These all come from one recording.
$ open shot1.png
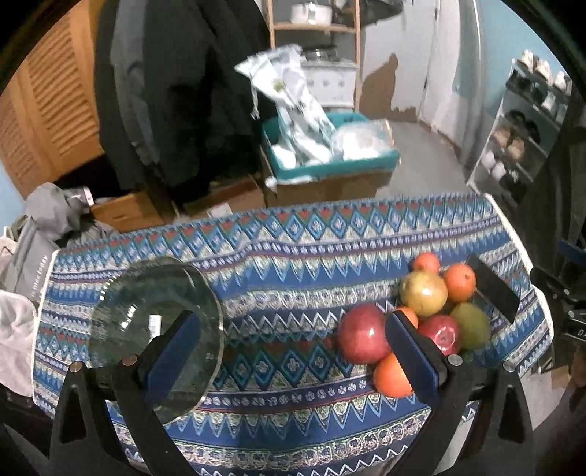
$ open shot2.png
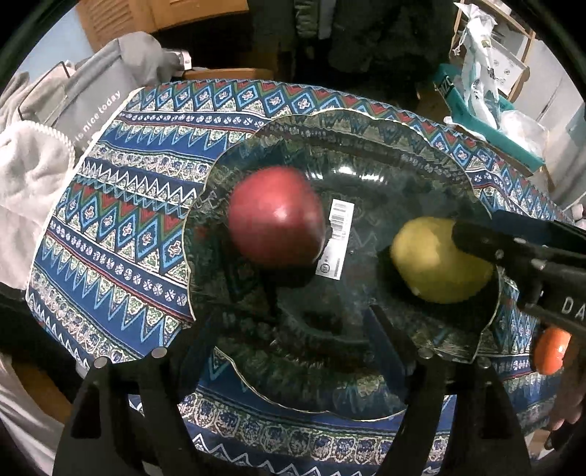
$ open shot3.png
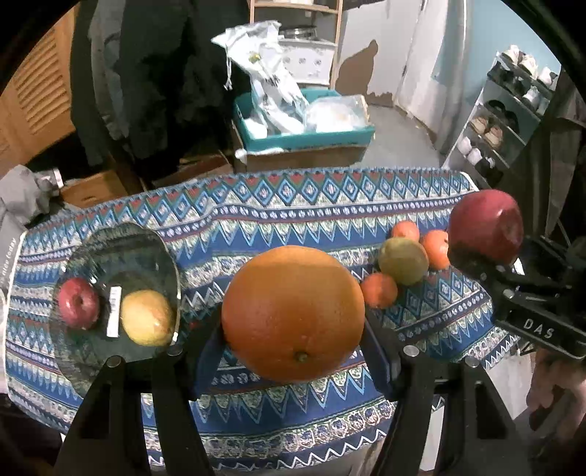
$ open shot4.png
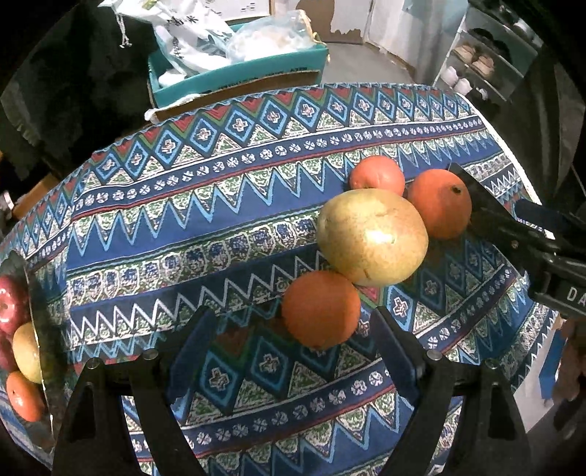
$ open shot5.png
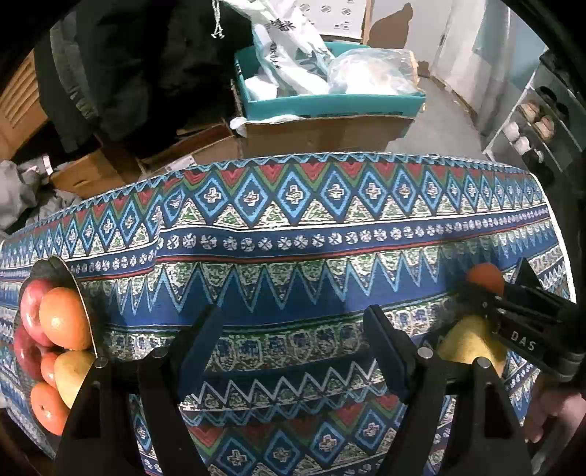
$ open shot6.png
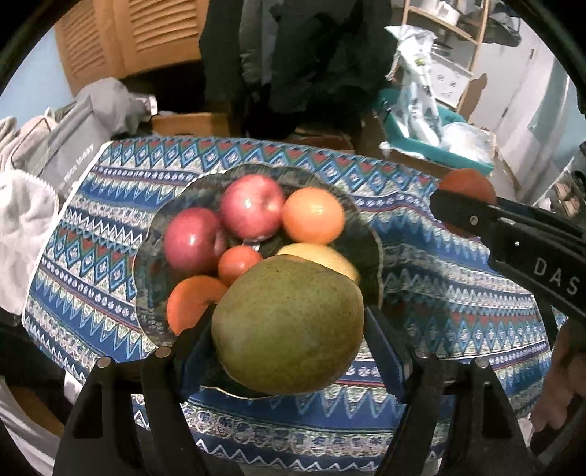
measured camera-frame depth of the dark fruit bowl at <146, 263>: 20.0 cm
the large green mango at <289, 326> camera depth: 7.8 cm
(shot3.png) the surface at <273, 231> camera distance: 30.5 cm
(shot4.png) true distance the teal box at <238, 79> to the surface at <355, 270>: 38.7 cm
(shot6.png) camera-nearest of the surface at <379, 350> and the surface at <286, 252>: the surface at <379, 350>
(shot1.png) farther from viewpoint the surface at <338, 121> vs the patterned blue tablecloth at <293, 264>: the surface at <338, 121>
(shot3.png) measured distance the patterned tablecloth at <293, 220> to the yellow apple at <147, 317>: 23.0 cm
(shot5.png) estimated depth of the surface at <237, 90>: 33.8 cm
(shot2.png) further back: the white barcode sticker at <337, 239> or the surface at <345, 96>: the surface at <345, 96>
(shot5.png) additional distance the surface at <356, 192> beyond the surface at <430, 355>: 12.5 cm
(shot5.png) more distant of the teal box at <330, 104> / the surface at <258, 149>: the surface at <258, 149>
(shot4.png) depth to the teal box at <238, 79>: 31.1 cm
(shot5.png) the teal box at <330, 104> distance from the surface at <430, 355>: 36.0 cm
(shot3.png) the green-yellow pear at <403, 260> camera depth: 24.8 cm
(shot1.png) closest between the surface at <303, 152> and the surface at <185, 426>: the surface at <185, 426>
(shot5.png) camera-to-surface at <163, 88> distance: 33.9 cm
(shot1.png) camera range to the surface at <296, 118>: 49.4 cm
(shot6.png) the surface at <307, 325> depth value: 7.9 cm
